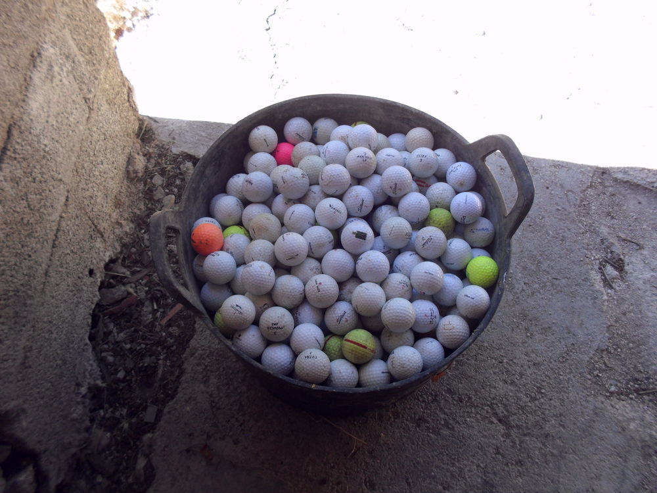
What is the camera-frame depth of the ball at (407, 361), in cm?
82.2
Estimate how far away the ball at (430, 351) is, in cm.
87.2
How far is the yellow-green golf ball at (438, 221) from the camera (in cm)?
93.9
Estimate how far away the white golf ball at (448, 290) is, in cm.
88.7
